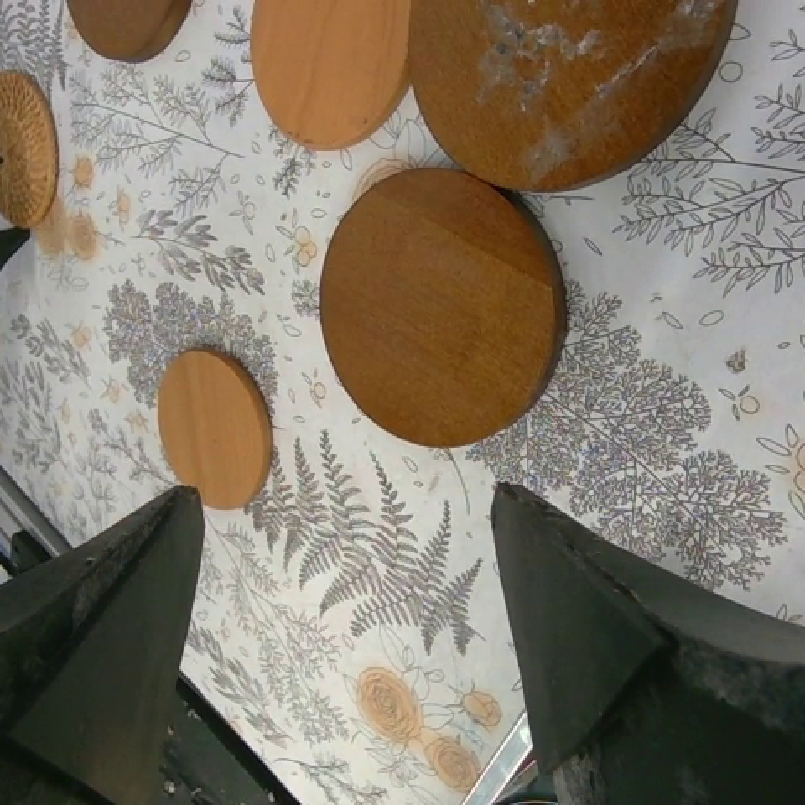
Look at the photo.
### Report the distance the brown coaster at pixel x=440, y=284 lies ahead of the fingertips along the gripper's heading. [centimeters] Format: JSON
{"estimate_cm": 13.4}

